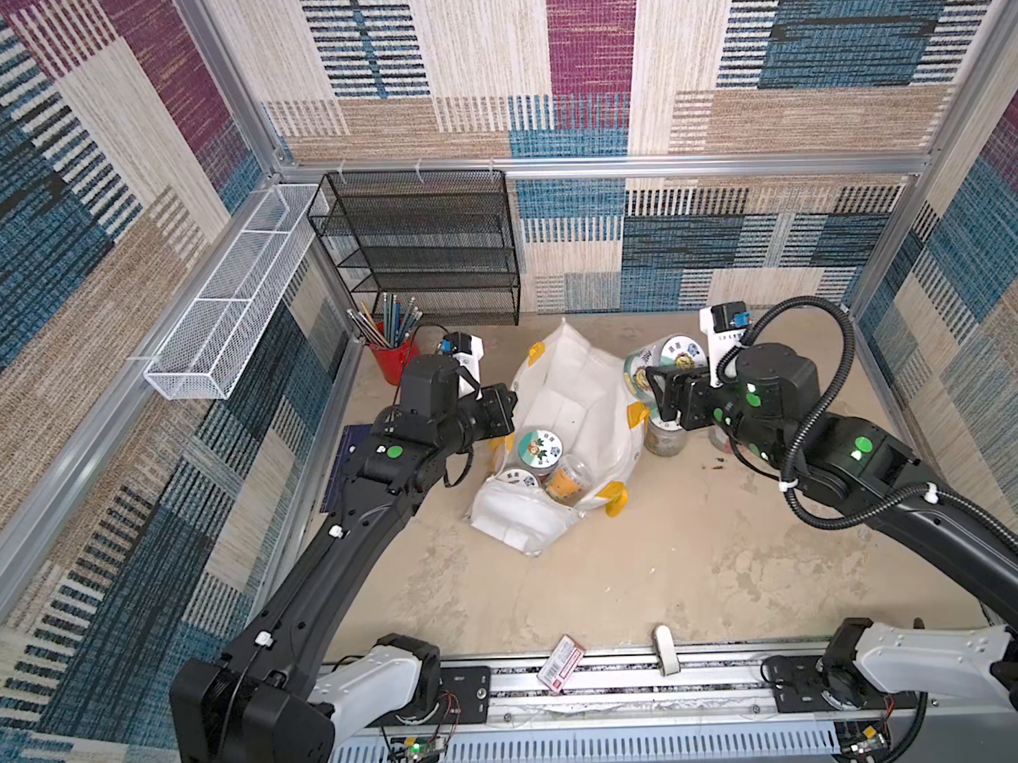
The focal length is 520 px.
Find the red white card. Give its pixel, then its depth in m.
(561, 663), 0.769 m
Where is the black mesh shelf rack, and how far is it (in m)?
(439, 246), 1.115 m
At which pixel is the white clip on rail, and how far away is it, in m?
(667, 654), 0.760 m
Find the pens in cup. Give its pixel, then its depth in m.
(389, 328), 1.064 m
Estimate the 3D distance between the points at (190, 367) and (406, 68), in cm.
55.2
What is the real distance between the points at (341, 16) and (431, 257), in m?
0.462
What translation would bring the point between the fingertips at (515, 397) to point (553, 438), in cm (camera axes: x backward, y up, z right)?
-14.2, -8.0, 4.8
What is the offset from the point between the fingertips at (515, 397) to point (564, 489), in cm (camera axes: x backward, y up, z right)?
-7.9, -15.5, 7.0
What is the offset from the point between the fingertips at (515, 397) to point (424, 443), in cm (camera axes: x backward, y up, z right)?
20.3, -3.8, -7.3
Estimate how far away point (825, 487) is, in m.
0.460
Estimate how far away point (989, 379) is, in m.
0.859
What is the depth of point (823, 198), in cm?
104.6
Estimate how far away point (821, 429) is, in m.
0.510
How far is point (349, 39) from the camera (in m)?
0.797
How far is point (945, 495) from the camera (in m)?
0.445
